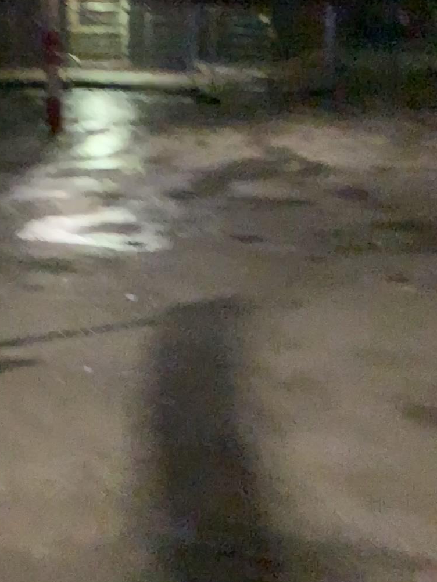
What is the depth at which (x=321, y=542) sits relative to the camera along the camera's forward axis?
294cm

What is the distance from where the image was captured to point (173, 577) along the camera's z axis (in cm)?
276

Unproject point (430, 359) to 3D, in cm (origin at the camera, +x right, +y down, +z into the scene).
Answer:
(100, 33, 444)

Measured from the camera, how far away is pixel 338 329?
4.90 metres

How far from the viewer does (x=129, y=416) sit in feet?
12.5

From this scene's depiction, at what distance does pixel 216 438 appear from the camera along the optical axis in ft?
11.9

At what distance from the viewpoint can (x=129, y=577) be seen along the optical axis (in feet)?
9.05

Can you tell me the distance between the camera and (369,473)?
3367mm

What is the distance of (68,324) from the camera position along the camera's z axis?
4895mm

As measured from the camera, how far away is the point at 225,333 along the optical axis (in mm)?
4813
